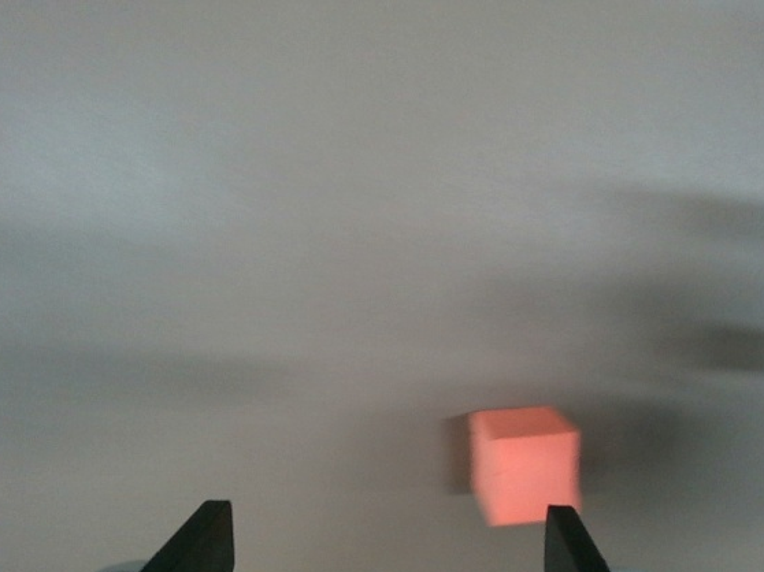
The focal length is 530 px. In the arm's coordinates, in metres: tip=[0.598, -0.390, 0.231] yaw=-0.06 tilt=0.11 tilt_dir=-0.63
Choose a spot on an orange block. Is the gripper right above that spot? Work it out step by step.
Orange block: at (523, 448)
Where the gripper would land: (379, 372)
Gap right in the image: about 0.093 m
Gap up in the image: about -0.043 m
Image right, in the arm's axes = (cos(yaw), sin(yaw)) = (cos(-0.06), sin(-0.06)) = (0.998, -0.060)
Image up, in the arm's axes = (-sin(yaw), cos(yaw)) = (0.060, 0.998)
Move = gap right * image right + gap up * image up = 0.093 * (0.998, -0.060) + (-0.043) * (0.060, 0.998) = (0.090, -0.048) m
New position = tip + move = (0.598, -0.390) + (0.090, -0.048) = (0.688, -0.438) m
Length of the move = sqrt(0.090^2 + (-0.048)^2) = 0.102 m
Lined up (within 0.02 m)? 0.102 >= 0.02, so no
